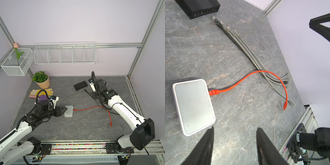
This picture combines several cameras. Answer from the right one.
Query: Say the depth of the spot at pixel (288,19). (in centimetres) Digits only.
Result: 68.6
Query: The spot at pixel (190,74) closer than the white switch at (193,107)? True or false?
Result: false
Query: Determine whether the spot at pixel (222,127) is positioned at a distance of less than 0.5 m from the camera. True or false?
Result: true
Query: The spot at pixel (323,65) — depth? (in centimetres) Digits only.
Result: 61.9
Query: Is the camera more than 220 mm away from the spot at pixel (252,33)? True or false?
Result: true
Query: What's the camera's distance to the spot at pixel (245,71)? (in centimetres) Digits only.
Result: 36.8
